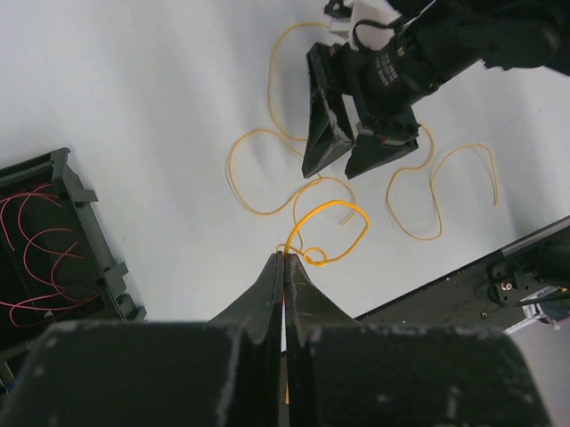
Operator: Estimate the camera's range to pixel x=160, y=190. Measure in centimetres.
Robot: ~41.7 centimetres
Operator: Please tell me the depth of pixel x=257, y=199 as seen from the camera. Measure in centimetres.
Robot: ~44.2 centimetres
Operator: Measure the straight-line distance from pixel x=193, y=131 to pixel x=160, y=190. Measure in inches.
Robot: ~3.2 inches
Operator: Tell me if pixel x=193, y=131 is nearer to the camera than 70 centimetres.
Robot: yes
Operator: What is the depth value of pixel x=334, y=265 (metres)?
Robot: ~0.471 metres
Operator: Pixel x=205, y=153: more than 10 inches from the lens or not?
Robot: yes
